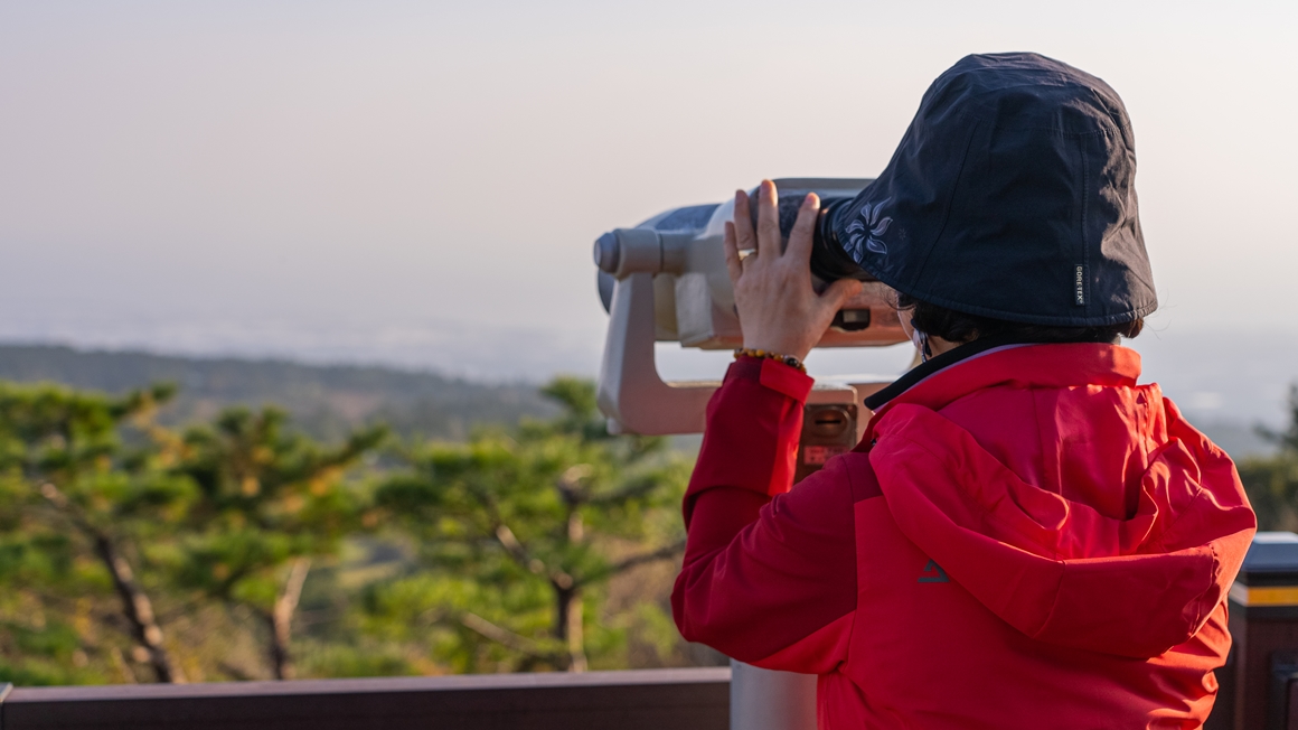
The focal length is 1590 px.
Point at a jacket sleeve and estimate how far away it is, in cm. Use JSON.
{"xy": [765, 533], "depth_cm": 157.3}
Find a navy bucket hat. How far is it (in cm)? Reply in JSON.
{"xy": [1010, 199], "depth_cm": 150.0}
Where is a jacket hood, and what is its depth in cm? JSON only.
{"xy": [1064, 527], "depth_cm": 148.4}
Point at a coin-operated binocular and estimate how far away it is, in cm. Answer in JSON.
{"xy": [704, 312], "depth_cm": 216.1}
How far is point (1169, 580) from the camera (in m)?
1.491
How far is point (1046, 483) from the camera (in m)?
1.498
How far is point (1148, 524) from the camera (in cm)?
150.1
